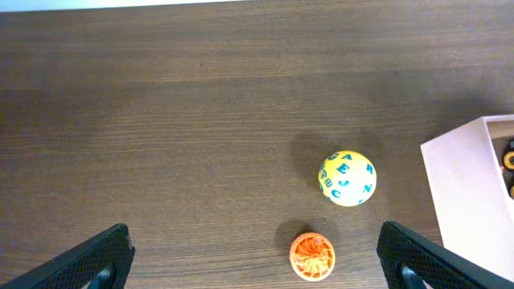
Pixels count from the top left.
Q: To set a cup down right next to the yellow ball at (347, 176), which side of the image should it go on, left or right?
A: right
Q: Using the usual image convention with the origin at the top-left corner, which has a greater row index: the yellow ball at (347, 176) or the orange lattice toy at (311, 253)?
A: the orange lattice toy
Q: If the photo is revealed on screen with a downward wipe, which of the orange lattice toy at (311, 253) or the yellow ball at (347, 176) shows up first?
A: the yellow ball
